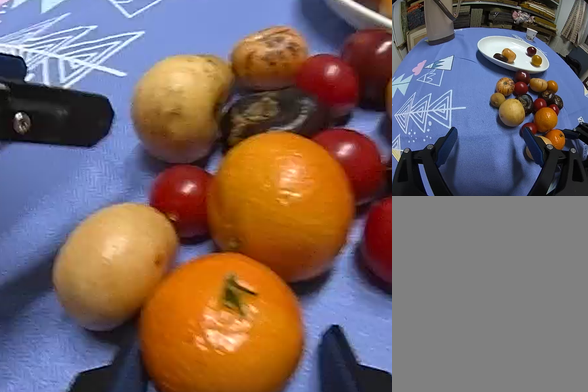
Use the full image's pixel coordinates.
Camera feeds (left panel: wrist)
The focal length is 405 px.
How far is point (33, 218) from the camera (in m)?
0.166
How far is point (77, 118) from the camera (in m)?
0.119
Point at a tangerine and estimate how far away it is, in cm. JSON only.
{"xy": [223, 335], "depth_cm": 9.4}
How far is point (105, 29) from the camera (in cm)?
27.4
